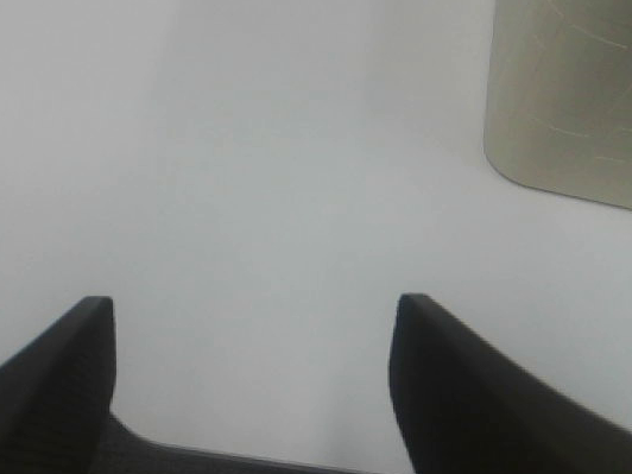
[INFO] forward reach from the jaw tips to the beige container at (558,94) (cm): 20.3
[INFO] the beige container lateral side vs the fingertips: right
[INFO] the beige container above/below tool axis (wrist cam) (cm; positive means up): +0.5
